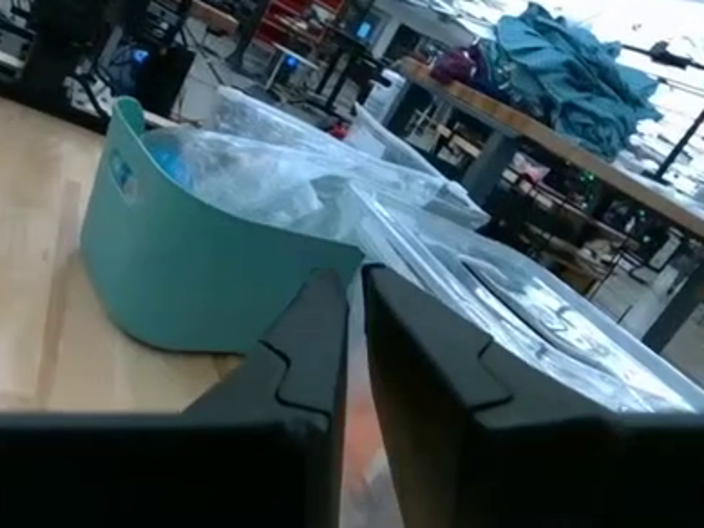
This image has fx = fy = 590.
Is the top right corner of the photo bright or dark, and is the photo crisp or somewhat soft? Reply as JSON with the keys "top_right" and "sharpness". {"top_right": "bright", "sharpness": "somewhat soft"}
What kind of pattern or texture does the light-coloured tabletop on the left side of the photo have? It has a pale wood-grain texture.
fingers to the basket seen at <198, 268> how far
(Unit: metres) 0.277 meters.
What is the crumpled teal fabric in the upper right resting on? The teal fabric is piled on a raised table with a wooden top.
